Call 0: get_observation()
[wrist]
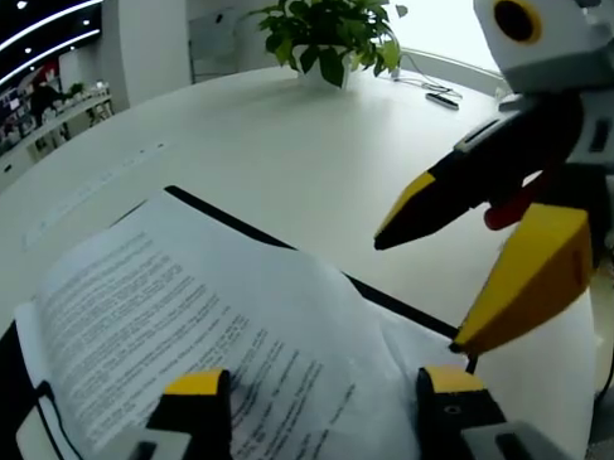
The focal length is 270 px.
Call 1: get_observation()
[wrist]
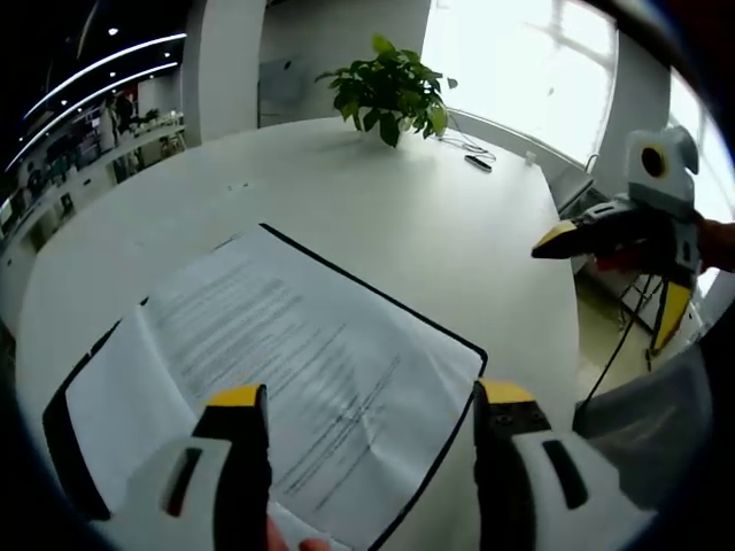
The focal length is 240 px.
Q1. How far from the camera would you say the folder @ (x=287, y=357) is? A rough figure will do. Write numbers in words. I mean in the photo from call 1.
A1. One hundred seventy-one millimetres.

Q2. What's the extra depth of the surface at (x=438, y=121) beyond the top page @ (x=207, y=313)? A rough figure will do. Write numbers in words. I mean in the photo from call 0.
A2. Three hundred thirty-eight millimetres.

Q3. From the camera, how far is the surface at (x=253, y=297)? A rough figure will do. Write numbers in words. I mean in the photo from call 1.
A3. Two hundred seven millimetres.

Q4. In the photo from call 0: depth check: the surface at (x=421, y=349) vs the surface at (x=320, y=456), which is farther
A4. The surface at (x=421, y=349).

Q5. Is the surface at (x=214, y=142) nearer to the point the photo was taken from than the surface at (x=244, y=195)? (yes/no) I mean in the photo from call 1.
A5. No.

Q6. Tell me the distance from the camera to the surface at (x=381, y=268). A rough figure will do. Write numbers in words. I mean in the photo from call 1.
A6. Two hundred seventy-one millimetres.

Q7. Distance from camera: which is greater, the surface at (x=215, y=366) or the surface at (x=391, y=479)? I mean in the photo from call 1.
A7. The surface at (x=215, y=366).

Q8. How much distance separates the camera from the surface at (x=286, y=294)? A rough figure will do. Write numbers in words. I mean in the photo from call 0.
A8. One hundred fifty-two millimetres.

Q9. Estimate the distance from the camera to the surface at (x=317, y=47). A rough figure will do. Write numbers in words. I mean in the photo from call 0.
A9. Five hundred eleven millimetres.

